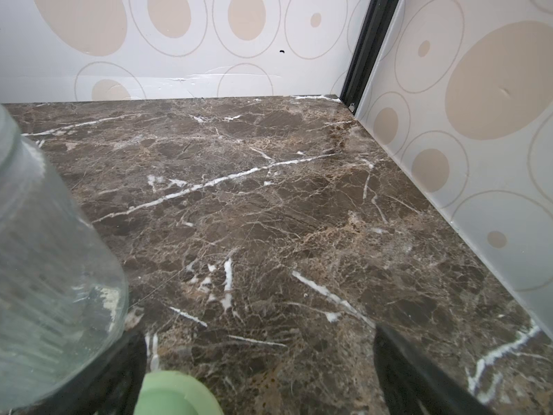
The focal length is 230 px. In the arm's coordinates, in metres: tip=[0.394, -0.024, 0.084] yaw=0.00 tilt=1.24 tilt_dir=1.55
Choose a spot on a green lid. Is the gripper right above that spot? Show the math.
Green lid: at (171, 394)
Going straight down, the gripper lands at: (253, 377)
Error right in the picture ≈ -0.046 m
Error up in the picture ≈ -0.011 m
Picture right, in the arm's axes = (cos(yaw), sin(yaw)) = (cos(0.00), sin(0.00)) = (1.000, 0.000)
Picture up, in the arm's axes = (-sin(yaw), cos(yaw)) = (0.000, 1.000)
Move = error right · picture right + error up · picture up = -0.046 · (1.000, 0.000) + (-0.011) · (0.000, 1.000) = (-0.046, -0.011) m
Target = tip + move = (0.394, -0.024) + (-0.046, -0.011) = (0.348, -0.035) m
Distance to move = √((-0.046)² + (-0.011)²) = 0.047 m
Lined up (within 0.02 m)? 0.047 ≥ 0.02, so no
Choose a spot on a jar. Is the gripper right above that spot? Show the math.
Jar: at (29, 281)
Going straight down, the gripper lands at: (253, 377)
Error right in the picture ≈ -0.079 m
Error up in the picture ≈ 0.006 m
Picture right, in the arm's axes = (cos(yaw), sin(yaw)) = (cos(0.00), sin(0.00)) = (1.000, 0.000)
Picture up, in the arm's axes = (-sin(yaw), cos(yaw)) = (0.000, 1.000)
Move = error right · picture right + error up · picture up = -0.079 · (1.000, 0.000) + 0.006 · (0.000, 1.000) = (-0.079, 0.006) m
Target = tip + move = (0.394, -0.024) + (-0.079, 0.006) = (0.315, -0.018) m
Distance to move = √((-0.079)² + 0.006²) = 0.079 m
Lined up (within 0.02 m)? 0.079 ≥ 0.02, so no
